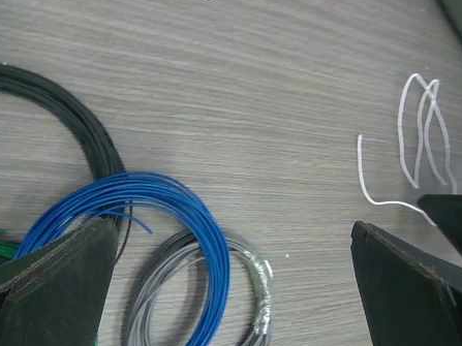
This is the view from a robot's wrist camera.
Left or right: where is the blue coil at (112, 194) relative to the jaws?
Left.
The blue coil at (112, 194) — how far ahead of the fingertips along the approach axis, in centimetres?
Approx. 6.4cm.
